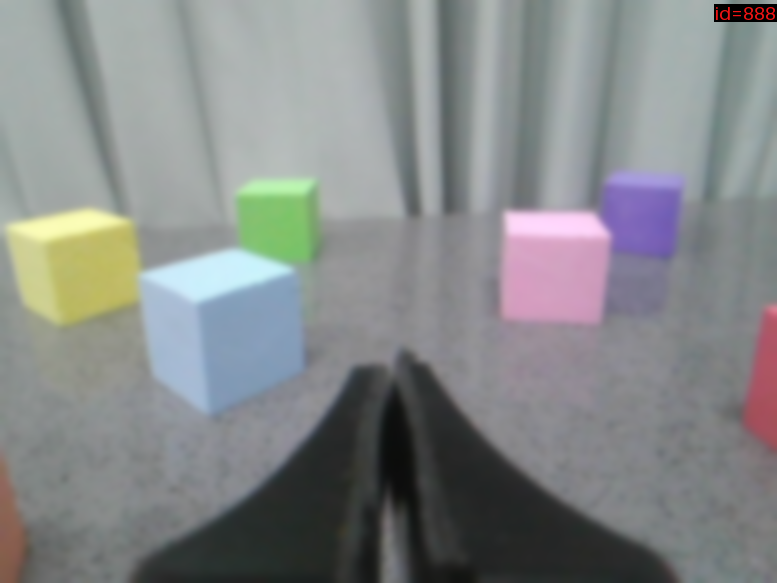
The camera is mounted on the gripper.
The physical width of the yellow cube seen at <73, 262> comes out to 85 millimeters.
